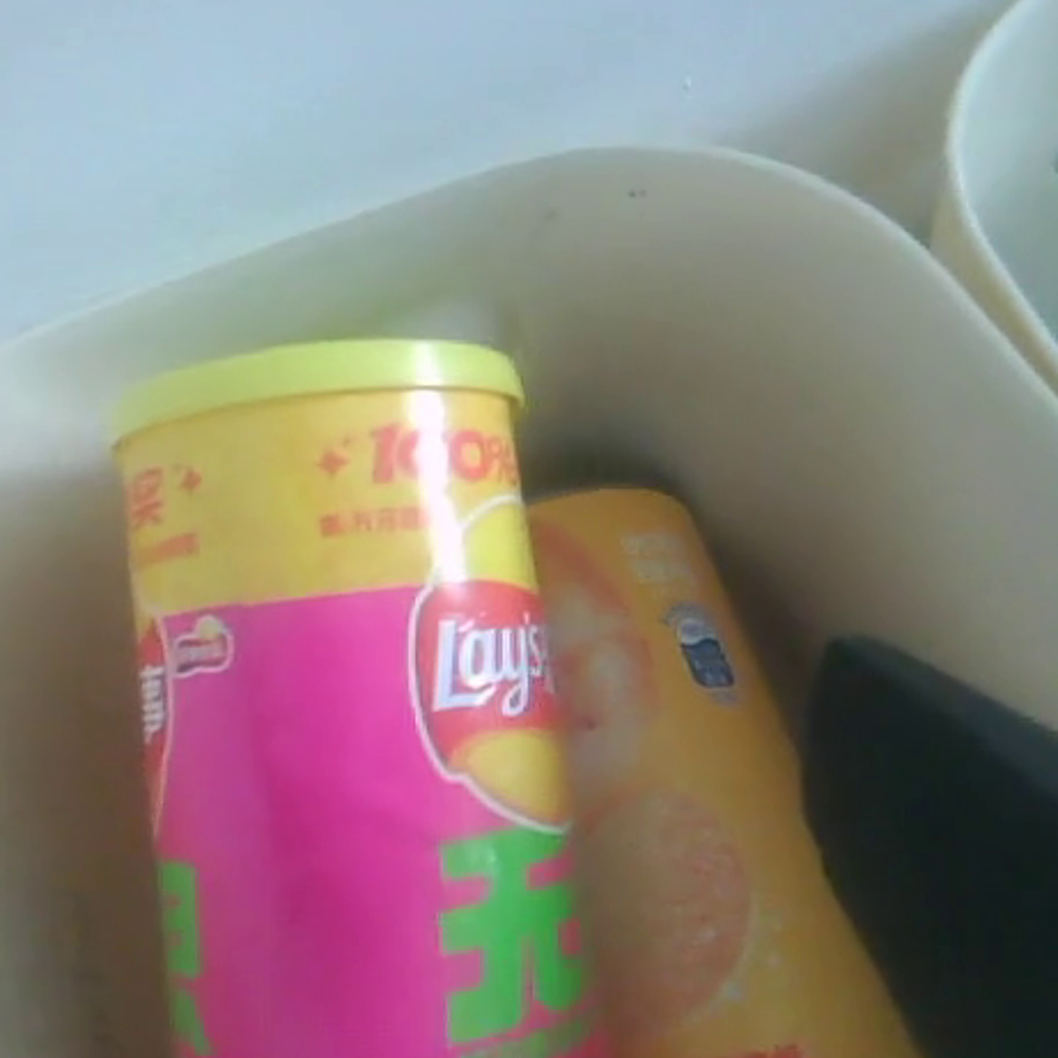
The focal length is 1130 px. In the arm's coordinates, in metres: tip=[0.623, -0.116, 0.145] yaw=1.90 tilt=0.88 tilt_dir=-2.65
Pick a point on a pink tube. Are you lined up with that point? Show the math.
Pink tube: at (313, 893)
Spot straight below the gripper: (440, 845)
Offset right in the picture ≈ -0.017 m
Offset up in the picture ≈ -0.006 m
Picture right, in the arm's axes = (cos(yaw), sin(yaw)) = (cos(1.90), sin(1.90)) = (-0.323, 0.946)
Picture up, in the arm's axes = (-sin(yaw), cos(yaw)) = (-0.946, -0.323)
Move = offset right × picture right + offset up × picture up = -0.017 × (-0.323, 0.946) + (-0.006) × (-0.946, -0.323) = (0.011, -0.014) m
New position = tip + move = (0.623, -0.116) + (0.011, -0.014) = (0.634, -0.130) m
Length of the move = √(0.011² + (-0.014)²) = 0.018 m
Lined up (within 0.02 m)? 0.018 < 0.02, so yes
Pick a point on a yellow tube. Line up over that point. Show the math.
Yellow tube: at (678, 845)
Spot straight below the gripper: (440, 845)
Offset right in the picture ≈ 0.035 m
Offset up in the picture ≈ 0.009 m
Picture right, in the arm's axes = (cos(yaw), sin(yaw)) = (cos(1.90), sin(1.90)) = (-0.323, 0.946)
Picture up, in the arm's axes = (-sin(yaw), cos(yaw)) = (-0.946, -0.323)
Move = offset right × picture right + offset up × picture up = 0.035 × (-0.323, 0.946) + 0.009 × (-0.946, -0.323) = (-0.020, 0.030) m
New position = tip + move = (0.623, -0.116) + (-0.020, 0.030) = (0.603, -0.086) m
Length of the move = √((-0.020)² + 0.030²) = 0.036 m
Lined up before moving (within 0.02 m)? 0.036 ≥ 0.02, so no
